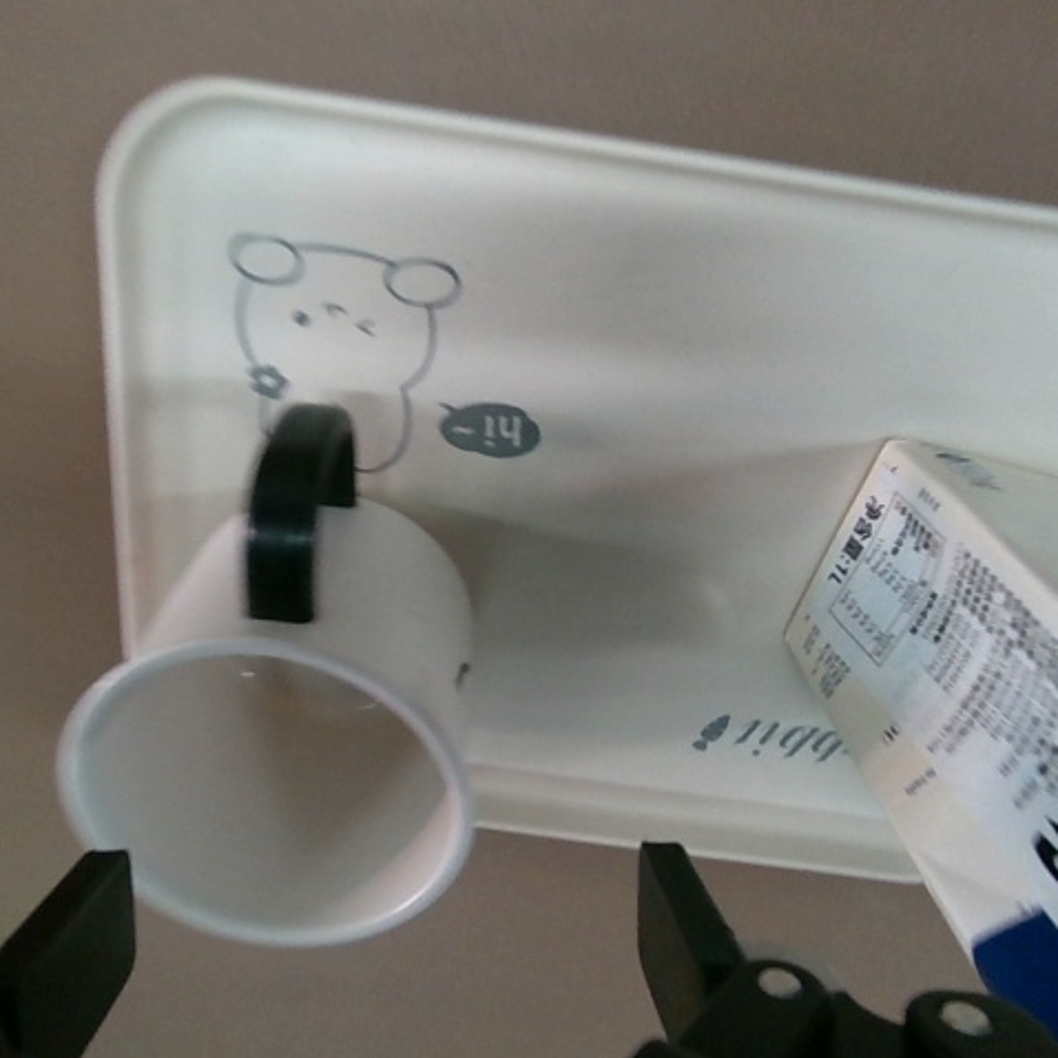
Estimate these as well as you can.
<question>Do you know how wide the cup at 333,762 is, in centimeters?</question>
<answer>8.7</answer>
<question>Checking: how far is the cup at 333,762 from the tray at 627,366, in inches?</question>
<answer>5.8</answer>
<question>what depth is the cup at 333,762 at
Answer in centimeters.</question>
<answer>26.8</answer>
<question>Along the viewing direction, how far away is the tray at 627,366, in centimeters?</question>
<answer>23.1</answer>
